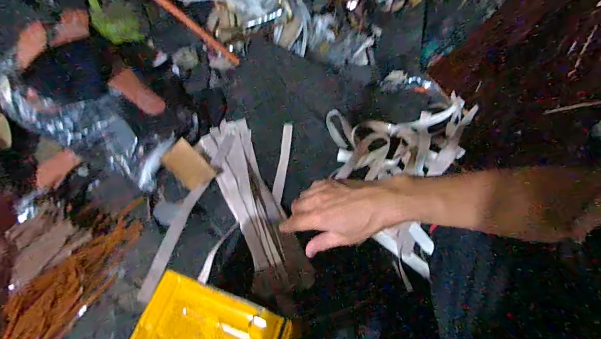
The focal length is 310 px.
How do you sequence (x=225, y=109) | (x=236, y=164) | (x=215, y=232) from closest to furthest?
(x=215, y=232)
(x=236, y=164)
(x=225, y=109)

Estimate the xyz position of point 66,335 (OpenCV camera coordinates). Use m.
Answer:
(-0.521, 0.369, 0.696)

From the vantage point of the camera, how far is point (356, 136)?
88.6cm

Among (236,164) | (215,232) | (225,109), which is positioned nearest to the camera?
(215,232)

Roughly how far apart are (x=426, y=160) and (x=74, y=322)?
92.4cm

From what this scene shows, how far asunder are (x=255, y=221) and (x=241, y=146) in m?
0.259

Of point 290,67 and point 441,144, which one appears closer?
point 441,144

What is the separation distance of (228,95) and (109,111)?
0.332 meters

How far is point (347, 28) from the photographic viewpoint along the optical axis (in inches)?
42.49

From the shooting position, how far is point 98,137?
2.790ft

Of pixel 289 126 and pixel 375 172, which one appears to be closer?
pixel 375 172

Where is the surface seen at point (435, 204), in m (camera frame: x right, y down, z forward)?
(0.150, 0.039, 0.346)

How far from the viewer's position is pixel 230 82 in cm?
101.0

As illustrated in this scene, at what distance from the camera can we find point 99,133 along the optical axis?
0.848 m

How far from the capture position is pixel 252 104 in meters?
1.006

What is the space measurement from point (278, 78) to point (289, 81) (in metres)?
0.039

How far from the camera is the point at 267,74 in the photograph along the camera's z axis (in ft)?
3.414

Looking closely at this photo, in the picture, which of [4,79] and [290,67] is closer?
[4,79]

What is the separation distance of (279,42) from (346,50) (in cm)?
22.9

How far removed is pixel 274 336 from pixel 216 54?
87.4 centimetres

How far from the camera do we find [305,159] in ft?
2.849

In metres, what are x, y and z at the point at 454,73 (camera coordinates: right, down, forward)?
(0.444, -0.277, 0.904)

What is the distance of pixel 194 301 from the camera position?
1.539 feet
